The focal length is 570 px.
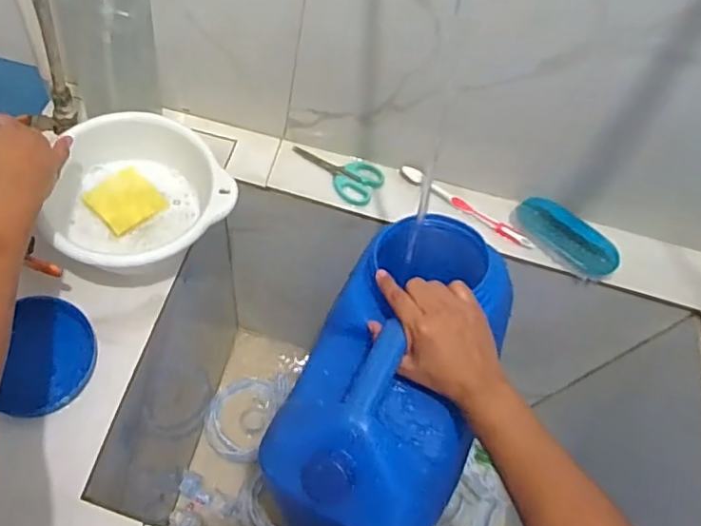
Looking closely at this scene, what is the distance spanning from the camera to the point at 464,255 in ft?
2.01

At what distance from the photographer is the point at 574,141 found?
2.229 ft

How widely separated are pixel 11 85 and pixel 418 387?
76.0 cm

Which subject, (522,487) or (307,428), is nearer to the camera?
(522,487)

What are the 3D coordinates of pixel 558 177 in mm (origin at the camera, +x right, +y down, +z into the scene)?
(232, -100, 723)

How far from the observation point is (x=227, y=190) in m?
0.61

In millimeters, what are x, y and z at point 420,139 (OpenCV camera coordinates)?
(77, -147, 707)

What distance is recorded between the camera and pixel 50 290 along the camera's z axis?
23.05 inches

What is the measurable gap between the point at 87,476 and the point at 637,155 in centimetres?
67.4

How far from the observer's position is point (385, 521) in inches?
19.79

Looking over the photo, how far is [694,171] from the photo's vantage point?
70.9cm

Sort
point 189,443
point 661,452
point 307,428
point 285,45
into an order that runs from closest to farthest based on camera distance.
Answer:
1. point 307,428
2. point 285,45
3. point 661,452
4. point 189,443

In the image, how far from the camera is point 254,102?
0.72m

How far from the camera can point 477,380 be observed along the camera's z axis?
20.74 inches

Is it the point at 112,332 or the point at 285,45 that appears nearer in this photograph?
the point at 112,332

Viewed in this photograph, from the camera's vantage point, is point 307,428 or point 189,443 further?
point 189,443

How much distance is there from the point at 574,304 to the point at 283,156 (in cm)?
50.5

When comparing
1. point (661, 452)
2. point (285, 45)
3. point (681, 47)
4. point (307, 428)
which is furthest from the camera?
point (661, 452)

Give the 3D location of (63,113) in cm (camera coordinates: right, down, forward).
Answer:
(-33.0, -17.2, 60.1)

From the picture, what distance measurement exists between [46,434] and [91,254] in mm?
186

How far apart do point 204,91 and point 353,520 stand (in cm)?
53.5

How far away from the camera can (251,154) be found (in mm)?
744

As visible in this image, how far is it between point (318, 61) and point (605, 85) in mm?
290
